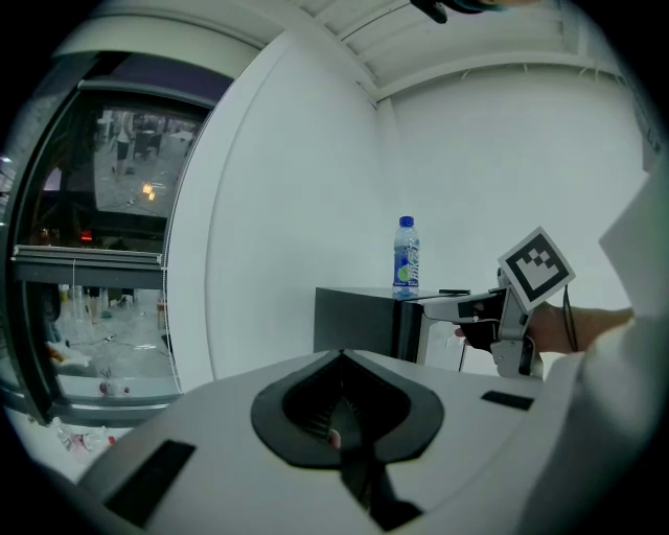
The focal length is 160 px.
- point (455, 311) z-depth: 16.9 centimetres
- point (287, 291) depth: 50.7 centimetres
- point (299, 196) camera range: 53.9 centimetres
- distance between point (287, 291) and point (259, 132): 57.1 centimetres
